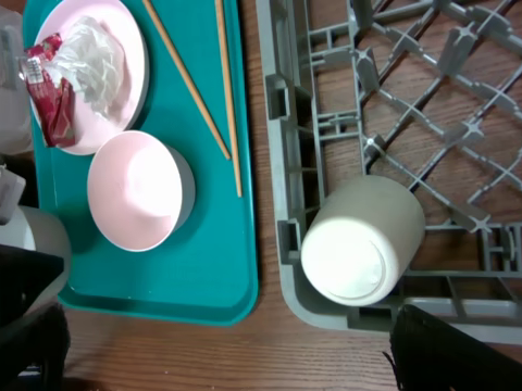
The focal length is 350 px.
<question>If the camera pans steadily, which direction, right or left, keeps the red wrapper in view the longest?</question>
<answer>left</answer>
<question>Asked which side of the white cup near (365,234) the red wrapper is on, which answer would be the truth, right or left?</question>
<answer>left</answer>
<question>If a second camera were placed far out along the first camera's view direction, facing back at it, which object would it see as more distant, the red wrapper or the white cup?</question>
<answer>the white cup</answer>
